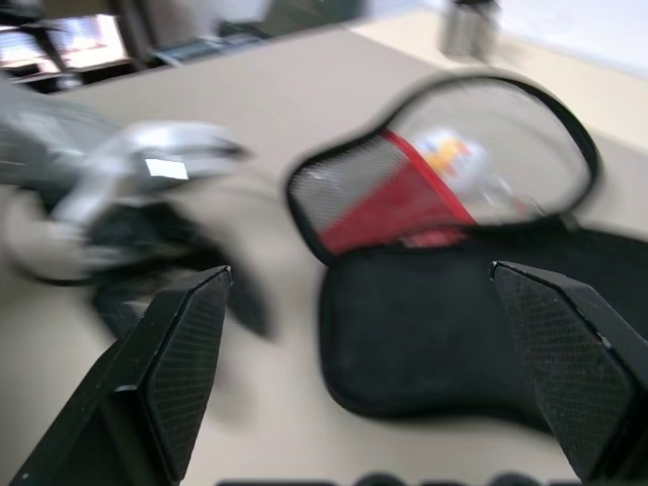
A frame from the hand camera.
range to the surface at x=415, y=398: 22 centimetres
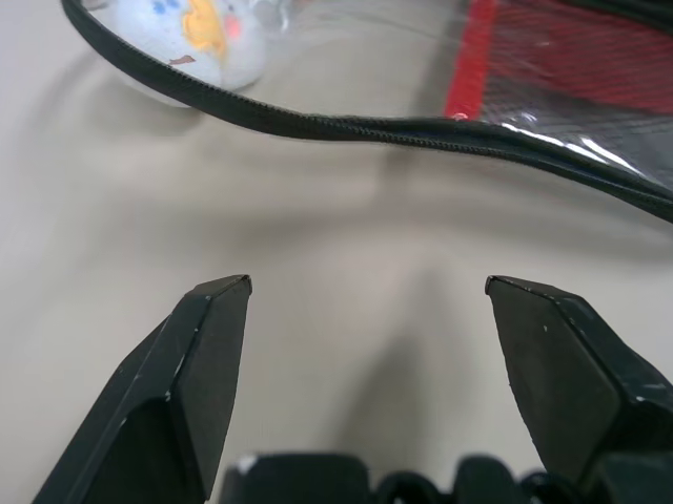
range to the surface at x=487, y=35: 17 centimetres
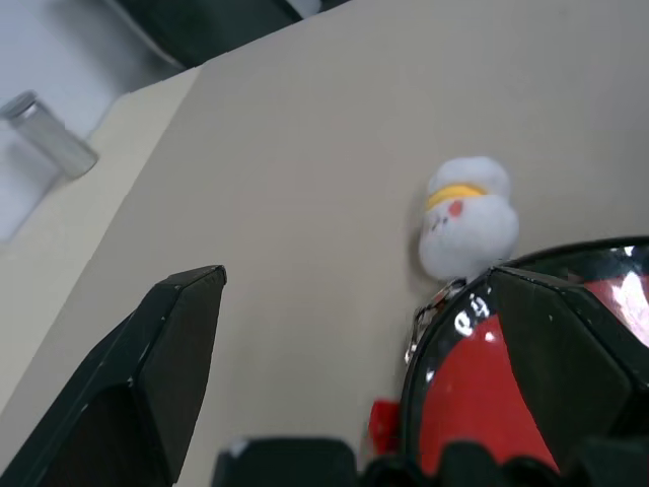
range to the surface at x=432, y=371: 18 centimetres
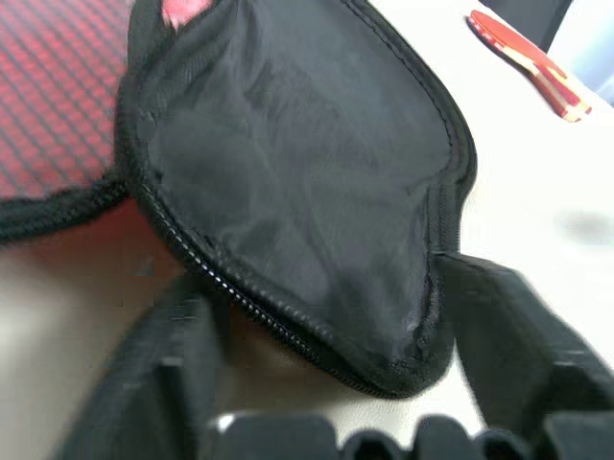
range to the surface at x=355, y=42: 23 centimetres
